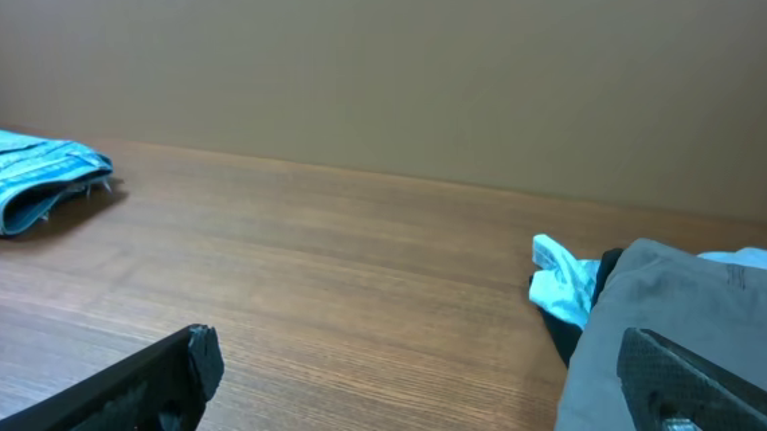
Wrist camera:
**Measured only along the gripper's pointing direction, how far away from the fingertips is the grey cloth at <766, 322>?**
About 7.8 inches, forward only.

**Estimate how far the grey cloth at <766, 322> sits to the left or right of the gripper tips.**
Maybe 10.8 inches right.

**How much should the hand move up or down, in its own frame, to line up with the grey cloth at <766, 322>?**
Move the gripper 6.7 inches down.

